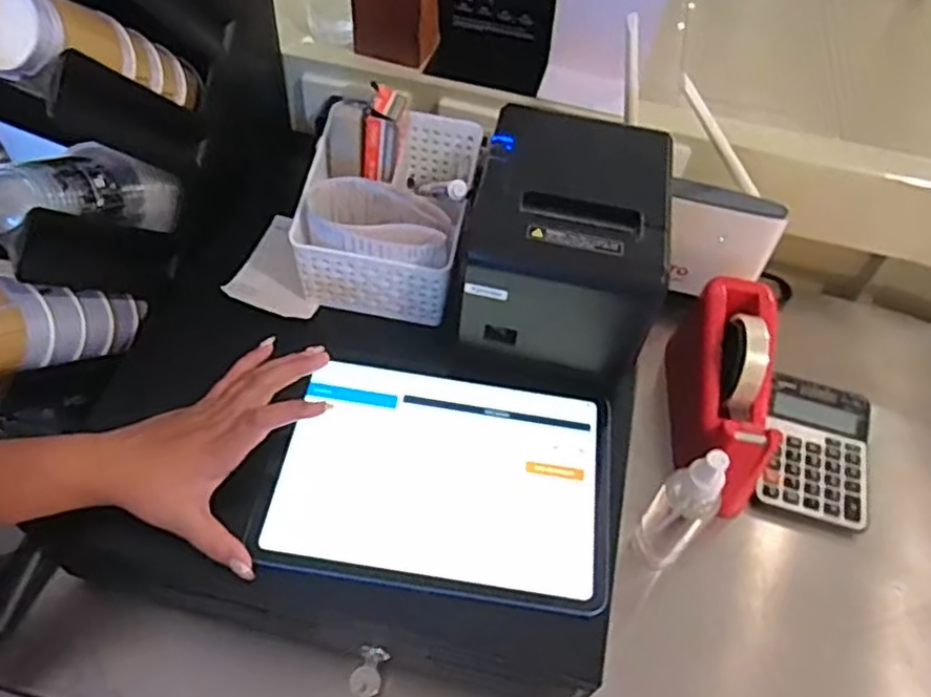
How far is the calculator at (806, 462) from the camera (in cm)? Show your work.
Opposite edges: (814, 381), (814, 519)
Real size ≈ 13.3 cm
Apparent size = 519 − 381 = 138 px
Focal length ≈ 710 px
Distance from the camera = focal length × real size ÷ apparent size = 710 × 13.3 ÷ 138 = 68.4 cm
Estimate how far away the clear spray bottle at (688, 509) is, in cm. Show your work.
Opposite edges: (728, 456), (640, 553)
Real size ≈ 10.4 cm
Apparent size = √((728 − 640)² + (553 − 456)²) = 131 px
Distance from the camera = focal length × real size ÷ apparent size = 710 × 10.4 ÷ 131 = 56.4 cm
